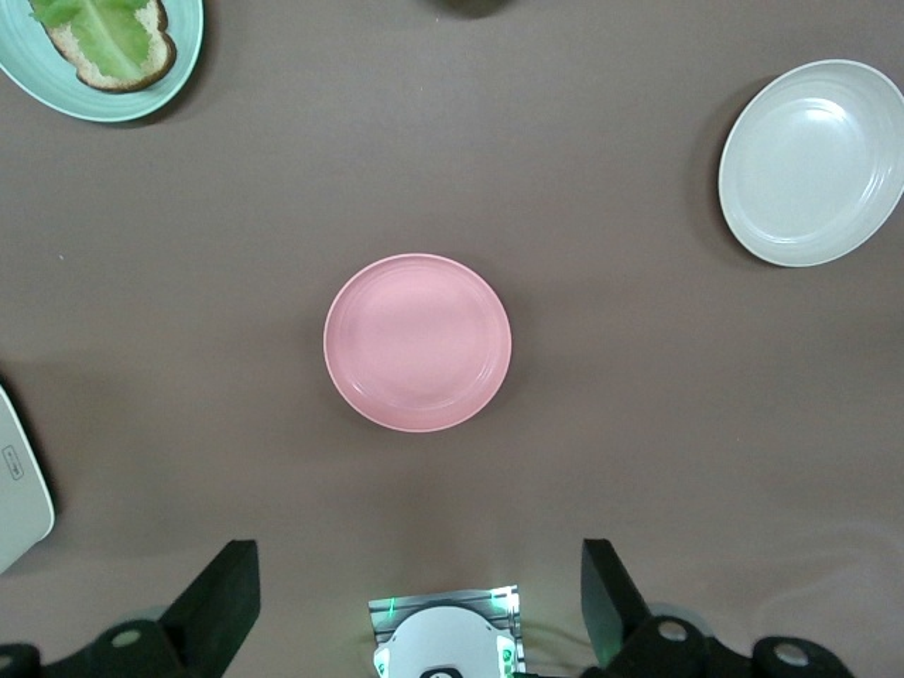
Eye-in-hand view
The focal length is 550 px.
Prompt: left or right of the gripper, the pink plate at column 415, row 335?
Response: Easy: left.

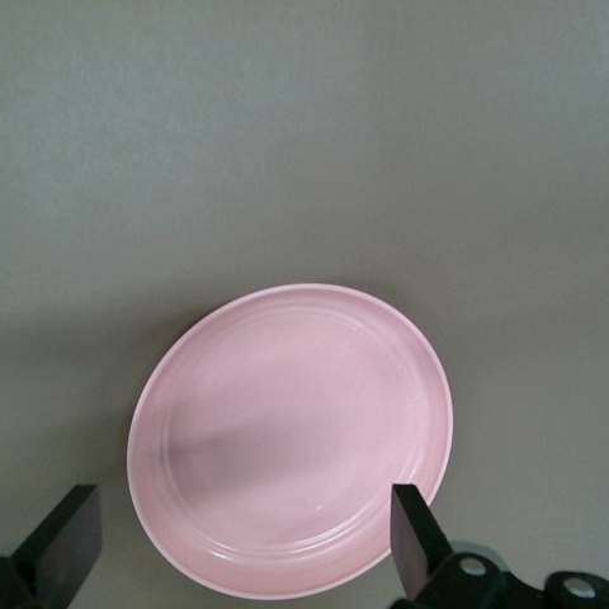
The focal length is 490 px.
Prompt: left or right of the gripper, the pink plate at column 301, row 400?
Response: Easy: right.

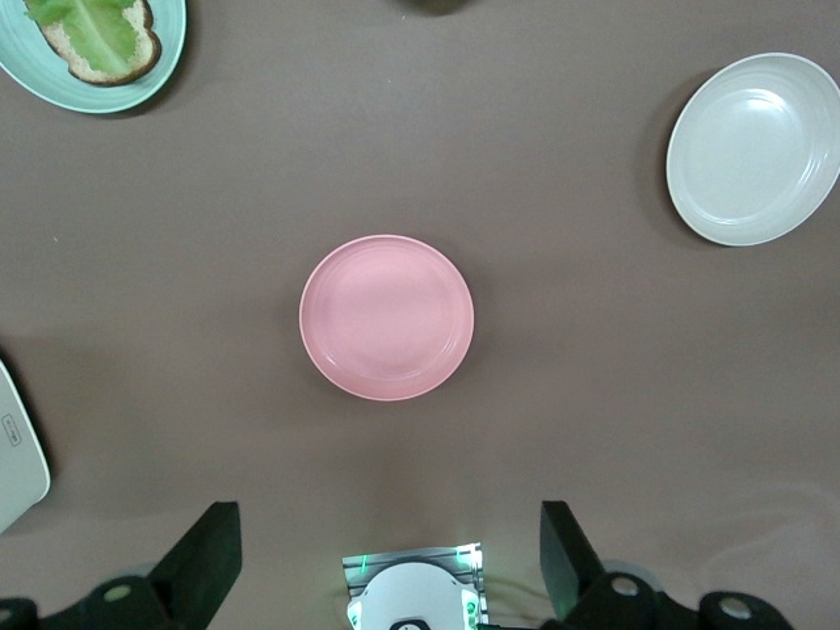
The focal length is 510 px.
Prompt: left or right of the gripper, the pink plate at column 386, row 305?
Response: Easy: left.

